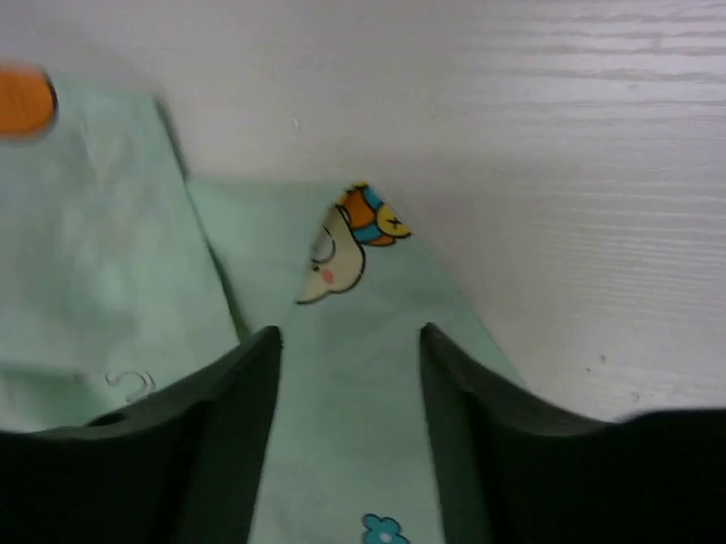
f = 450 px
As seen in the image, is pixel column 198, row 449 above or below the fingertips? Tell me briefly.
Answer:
In the image, pixel column 198, row 449 is below the fingertips.
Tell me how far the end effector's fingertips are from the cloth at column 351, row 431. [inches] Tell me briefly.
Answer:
The gap from the gripper tips to the cloth at column 351, row 431 is around 2.8in.
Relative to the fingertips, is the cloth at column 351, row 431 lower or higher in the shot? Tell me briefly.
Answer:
The cloth at column 351, row 431 is lower in the shot.
